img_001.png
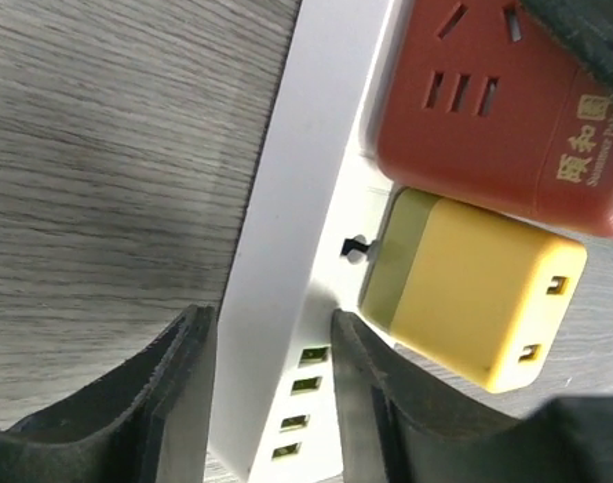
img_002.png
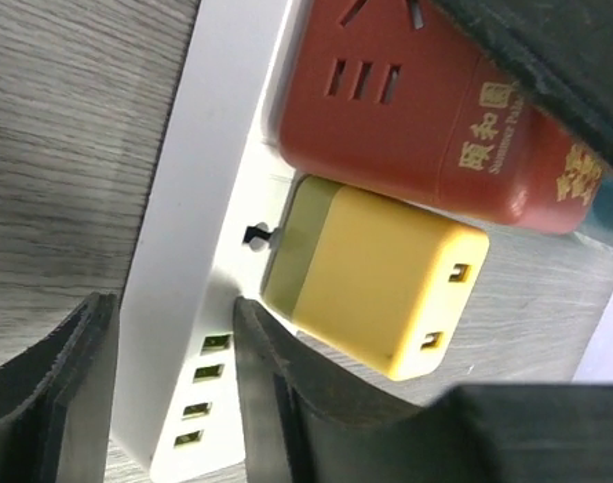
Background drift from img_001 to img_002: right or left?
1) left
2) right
1)
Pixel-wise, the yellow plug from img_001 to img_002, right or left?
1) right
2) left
2)
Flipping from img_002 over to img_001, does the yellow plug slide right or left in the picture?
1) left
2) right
2)
